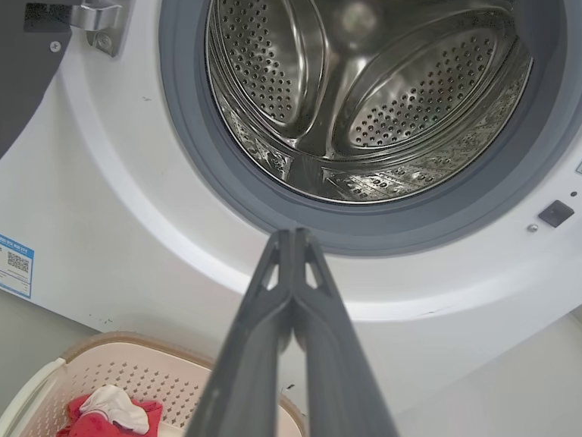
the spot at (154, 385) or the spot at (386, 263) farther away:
The spot at (154, 385)
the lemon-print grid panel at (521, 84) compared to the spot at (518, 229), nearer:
Not in frame
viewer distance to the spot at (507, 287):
37.4cm
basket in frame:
True
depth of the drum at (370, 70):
64.7cm
